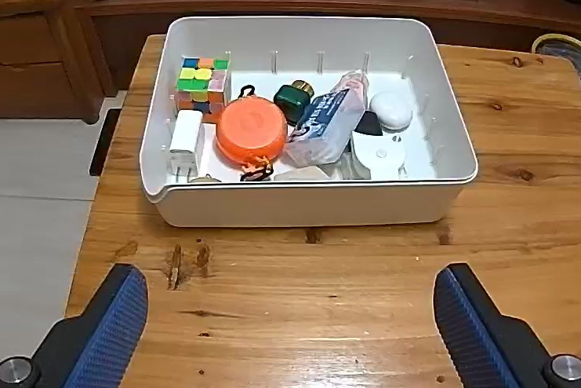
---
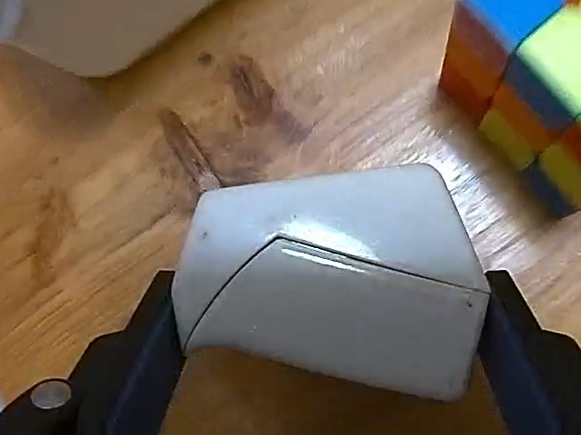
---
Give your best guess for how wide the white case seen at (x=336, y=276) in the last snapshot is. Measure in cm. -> 3.9 cm.
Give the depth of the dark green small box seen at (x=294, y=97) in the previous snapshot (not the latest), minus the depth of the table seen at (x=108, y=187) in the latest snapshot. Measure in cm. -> 36.9 cm.
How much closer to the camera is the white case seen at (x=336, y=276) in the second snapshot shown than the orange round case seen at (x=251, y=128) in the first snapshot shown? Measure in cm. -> 40.0 cm.
